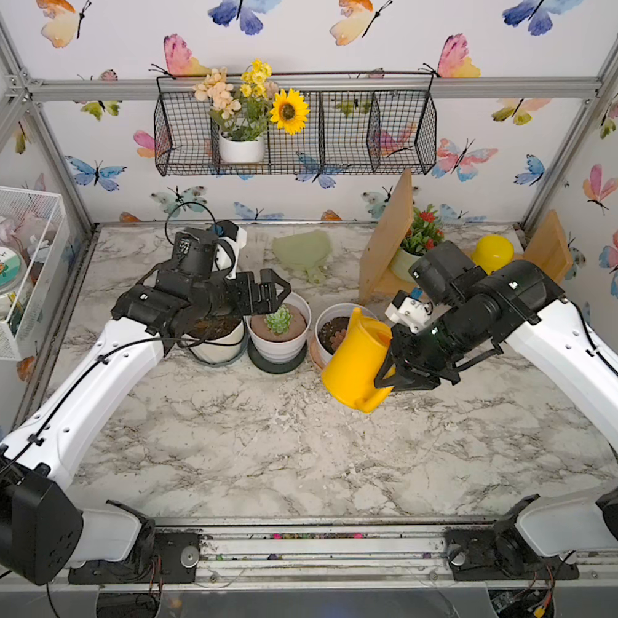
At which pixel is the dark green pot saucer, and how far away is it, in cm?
(269, 366), 95.9 cm
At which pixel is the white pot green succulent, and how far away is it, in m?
(281, 336), 0.921 m
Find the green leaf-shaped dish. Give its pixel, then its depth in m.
(309, 251), 1.189 m
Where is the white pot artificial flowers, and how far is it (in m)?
(244, 102), 0.864 m
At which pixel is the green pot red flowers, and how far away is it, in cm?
(426, 230), 95.8 cm
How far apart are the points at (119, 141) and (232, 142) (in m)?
0.308
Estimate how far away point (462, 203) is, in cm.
122.3
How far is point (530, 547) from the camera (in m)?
0.633
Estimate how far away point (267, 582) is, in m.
0.734
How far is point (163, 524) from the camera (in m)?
0.796
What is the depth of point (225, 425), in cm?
89.5
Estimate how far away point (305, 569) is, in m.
0.745
